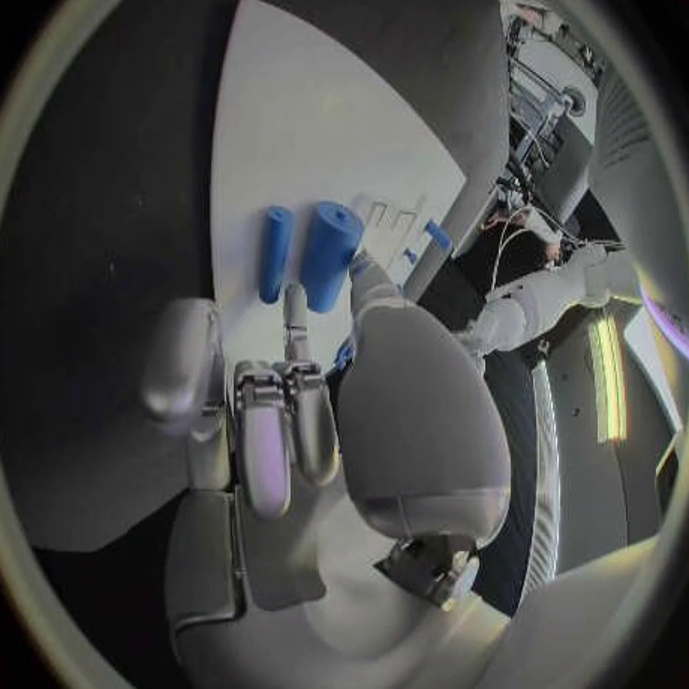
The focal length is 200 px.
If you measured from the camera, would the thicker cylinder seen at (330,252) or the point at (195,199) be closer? The point at (195,199) is closer.
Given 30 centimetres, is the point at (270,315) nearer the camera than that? Yes
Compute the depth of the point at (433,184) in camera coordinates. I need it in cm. It's 20.9 centimetres away.
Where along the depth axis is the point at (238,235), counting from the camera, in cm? It's 9.3 centimetres away.
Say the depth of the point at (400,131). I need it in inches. Maybe 4.6 inches.
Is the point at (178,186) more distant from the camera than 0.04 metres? Yes
